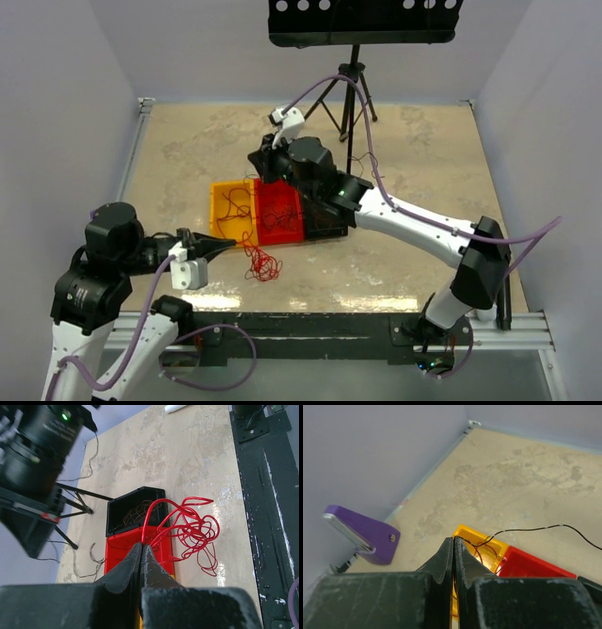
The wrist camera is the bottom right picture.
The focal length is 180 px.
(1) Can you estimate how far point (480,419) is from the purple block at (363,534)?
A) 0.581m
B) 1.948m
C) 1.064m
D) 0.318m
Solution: A)
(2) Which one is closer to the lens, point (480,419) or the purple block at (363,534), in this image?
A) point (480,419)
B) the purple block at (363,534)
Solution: B)
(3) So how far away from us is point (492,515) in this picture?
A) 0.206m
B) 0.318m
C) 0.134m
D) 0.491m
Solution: D)
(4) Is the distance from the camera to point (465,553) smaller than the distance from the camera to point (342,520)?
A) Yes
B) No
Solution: A)
